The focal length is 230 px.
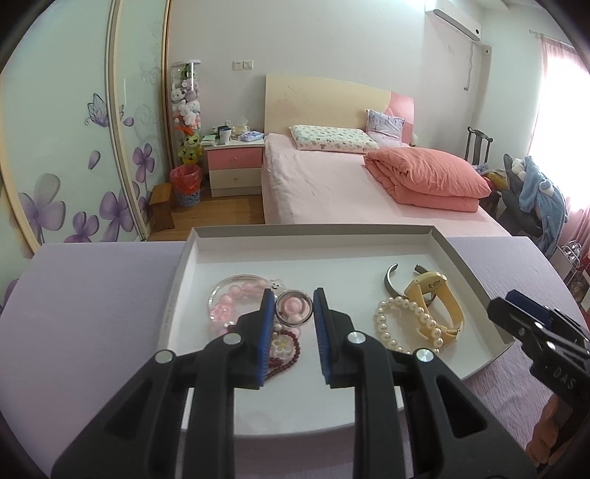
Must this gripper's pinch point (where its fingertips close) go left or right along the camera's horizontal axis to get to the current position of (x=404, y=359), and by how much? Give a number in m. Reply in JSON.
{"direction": "right", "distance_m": 0.041}

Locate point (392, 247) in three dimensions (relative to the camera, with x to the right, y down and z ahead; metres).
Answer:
(0.131, 0.009, 0.283)

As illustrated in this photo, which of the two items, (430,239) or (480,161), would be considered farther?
(480,161)

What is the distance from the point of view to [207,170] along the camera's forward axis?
5.780 ft

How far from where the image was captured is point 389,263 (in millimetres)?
266

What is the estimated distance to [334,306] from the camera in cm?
21.2

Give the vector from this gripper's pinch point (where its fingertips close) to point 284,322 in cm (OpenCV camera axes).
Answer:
(-0.8, 3.5, 5.3)

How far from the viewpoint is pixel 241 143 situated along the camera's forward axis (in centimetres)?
159.1

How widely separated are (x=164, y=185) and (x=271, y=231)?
163.9 cm

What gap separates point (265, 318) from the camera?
0.313ft

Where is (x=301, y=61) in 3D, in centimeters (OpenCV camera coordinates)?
(5.6, -153.6, 149.4)

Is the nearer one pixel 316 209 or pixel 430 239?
pixel 430 239

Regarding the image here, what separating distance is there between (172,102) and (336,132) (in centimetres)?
137.4

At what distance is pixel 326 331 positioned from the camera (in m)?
0.09

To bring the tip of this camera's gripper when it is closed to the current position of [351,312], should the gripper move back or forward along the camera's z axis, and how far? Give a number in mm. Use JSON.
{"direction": "forward", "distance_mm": 77}

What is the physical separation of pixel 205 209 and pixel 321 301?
1724mm

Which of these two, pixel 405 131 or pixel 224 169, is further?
pixel 405 131

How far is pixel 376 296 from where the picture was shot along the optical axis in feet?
0.74

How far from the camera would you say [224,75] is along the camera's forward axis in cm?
146.6

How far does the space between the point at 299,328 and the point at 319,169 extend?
3.993 feet

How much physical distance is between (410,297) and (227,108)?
2.01m

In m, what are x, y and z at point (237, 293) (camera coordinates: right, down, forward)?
(-0.053, 0.050, 0.204)

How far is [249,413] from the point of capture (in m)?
0.13

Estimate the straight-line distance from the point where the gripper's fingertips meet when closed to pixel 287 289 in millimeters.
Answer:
93

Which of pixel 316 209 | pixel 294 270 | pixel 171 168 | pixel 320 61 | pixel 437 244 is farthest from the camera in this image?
pixel 171 168

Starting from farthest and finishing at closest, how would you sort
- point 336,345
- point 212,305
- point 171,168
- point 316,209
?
point 171,168
point 316,209
point 212,305
point 336,345

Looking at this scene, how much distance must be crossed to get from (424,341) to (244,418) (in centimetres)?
17.5
